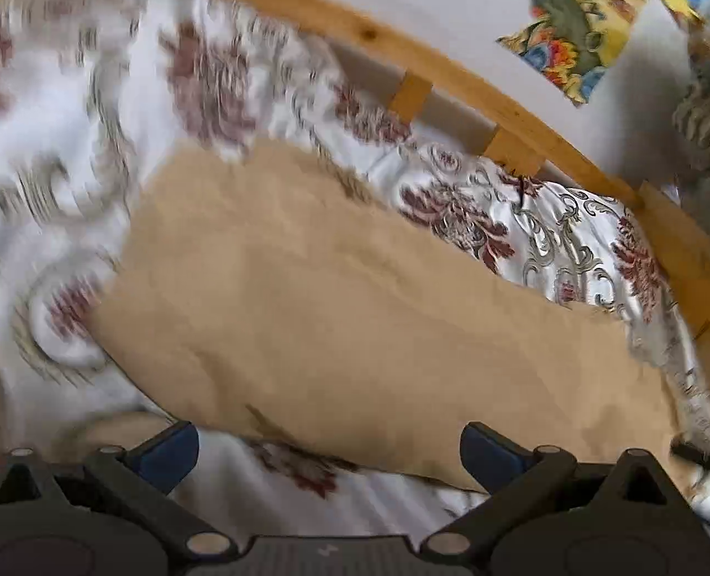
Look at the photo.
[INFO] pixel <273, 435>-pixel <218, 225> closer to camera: pixel <273, 435>
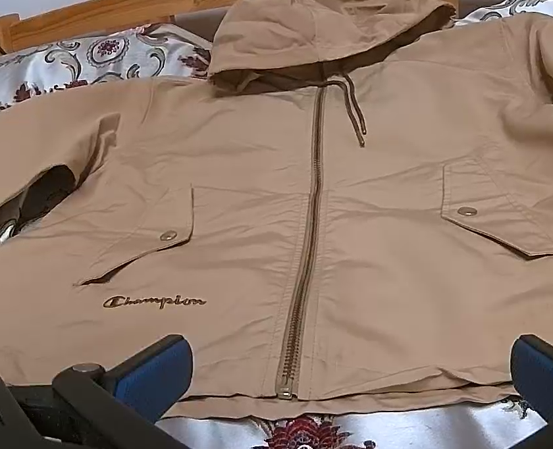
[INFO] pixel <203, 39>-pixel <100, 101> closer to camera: pixel <100, 101>
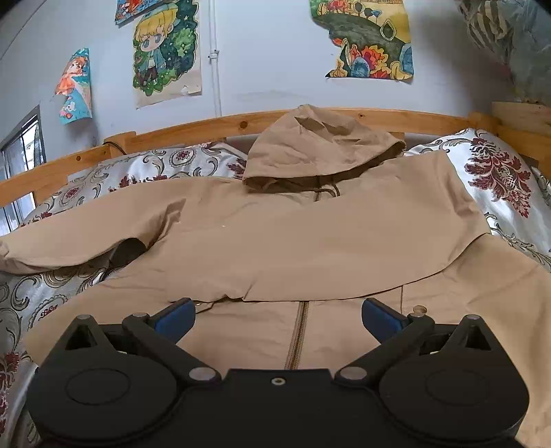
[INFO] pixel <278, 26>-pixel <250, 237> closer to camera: pixel <250, 237>
